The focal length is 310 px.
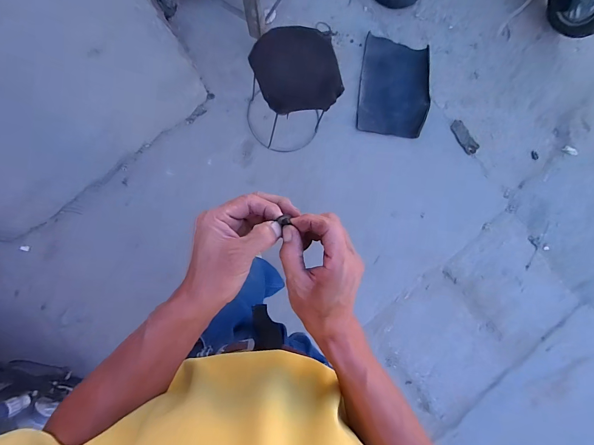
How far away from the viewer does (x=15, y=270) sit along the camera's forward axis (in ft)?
4.069

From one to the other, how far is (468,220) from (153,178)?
1.471 meters

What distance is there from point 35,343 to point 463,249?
1827 millimetres

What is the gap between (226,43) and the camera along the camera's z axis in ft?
4.879

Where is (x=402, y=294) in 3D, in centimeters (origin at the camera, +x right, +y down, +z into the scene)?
(49.3, 33.4, 145.1)

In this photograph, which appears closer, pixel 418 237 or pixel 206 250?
pixel 206 250

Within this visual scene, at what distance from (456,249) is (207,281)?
1.465 meters

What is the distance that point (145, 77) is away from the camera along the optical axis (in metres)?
1.392

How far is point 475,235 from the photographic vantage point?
4.935 ft

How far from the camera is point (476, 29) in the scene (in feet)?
5.009

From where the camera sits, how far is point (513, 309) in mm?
1506

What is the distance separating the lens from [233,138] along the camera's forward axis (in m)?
1.392

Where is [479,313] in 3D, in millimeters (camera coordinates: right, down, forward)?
(880, 439, 1497)

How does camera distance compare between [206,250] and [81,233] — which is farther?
[81,233]

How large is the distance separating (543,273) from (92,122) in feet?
7.334

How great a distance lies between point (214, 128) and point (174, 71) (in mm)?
326

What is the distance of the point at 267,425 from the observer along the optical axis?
0.272 metres

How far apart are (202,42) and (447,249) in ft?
5.050

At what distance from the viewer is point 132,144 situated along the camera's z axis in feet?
4.741

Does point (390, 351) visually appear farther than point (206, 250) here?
Yes

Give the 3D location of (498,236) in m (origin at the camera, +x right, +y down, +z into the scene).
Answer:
(0.979, 0.067, 1.512)
